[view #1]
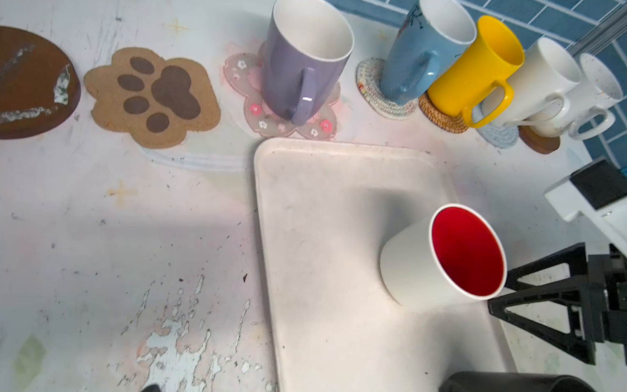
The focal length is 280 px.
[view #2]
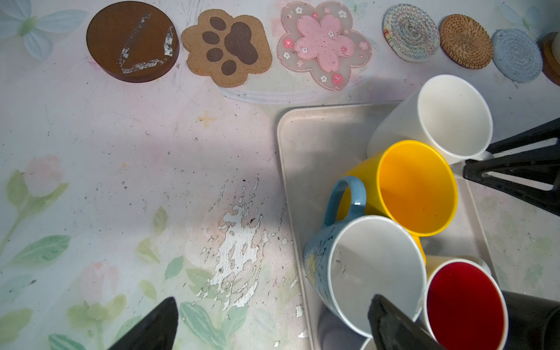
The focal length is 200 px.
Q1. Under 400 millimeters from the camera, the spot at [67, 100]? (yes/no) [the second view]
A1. yes

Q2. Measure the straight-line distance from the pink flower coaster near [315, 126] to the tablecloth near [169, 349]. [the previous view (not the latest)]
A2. Close to 274 millimeters.

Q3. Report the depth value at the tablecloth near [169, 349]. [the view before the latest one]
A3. Estimated at 204 millimeters.

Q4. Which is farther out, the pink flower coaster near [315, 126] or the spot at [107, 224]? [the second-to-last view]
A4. The pink flower coaster near [315, 126].

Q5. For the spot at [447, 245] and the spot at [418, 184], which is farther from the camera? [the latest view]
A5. The more distant is the spot at [447, 245].

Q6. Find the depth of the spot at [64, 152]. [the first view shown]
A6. About 240 millimeters from the camera.

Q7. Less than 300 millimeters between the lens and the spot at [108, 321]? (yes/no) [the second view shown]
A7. yes

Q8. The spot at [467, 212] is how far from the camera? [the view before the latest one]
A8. Maybe 273 millimeters.

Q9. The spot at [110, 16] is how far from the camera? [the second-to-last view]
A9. I'd estimate 319 millimeters.

